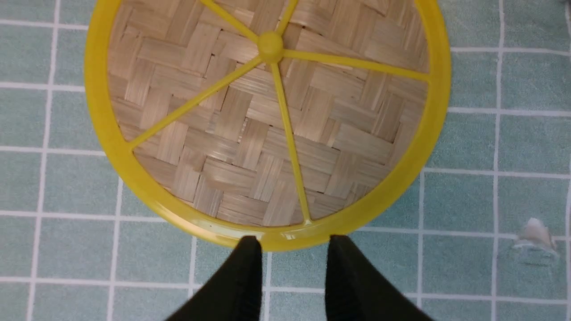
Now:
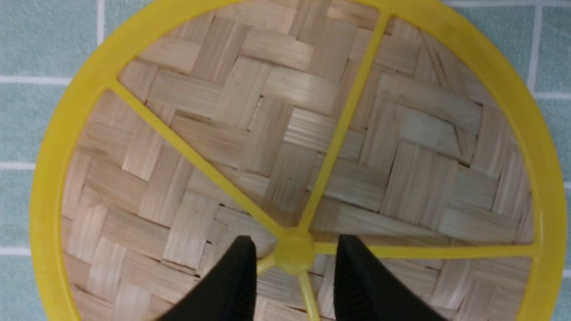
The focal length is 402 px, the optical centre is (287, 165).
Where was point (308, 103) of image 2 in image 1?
out of view
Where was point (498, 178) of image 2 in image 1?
[404, 27]
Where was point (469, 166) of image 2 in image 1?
[384, 16]
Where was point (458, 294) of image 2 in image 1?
[378, 99]
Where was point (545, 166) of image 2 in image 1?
[435, 24]
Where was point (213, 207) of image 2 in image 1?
[215, 30]
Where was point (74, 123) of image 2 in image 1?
out of view
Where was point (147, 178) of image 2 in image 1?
[169, 13]
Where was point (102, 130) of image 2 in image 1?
out of view
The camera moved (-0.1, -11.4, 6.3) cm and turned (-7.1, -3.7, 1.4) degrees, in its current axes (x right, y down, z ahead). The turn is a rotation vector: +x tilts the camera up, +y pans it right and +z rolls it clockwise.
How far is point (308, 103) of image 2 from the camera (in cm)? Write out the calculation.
In image 1: out of view, so can't triangulate
Estimated depth ≈ 14.8 cm
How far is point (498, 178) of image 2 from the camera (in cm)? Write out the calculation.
In image 1: (404, 27)
Lens distortion: small
Corrected for the turn = (404, 27) rotated by (7.1, 3.7, -1.4) degrees = (436, -39)
Parallax in y = -39 − 178 = -217 px
Pixels from centre = -39 − 165 = -204 px
Depth = (focal length × move down − pixels from centre × move ahead) ÷ parallax = (402 × (-11.4) − (-204) × 6.3) ÷ (-217) = (-4582.8 − (-1285.2)) ÷ (-217) = -3297.6 ÷ (-217) = 15.2 cm
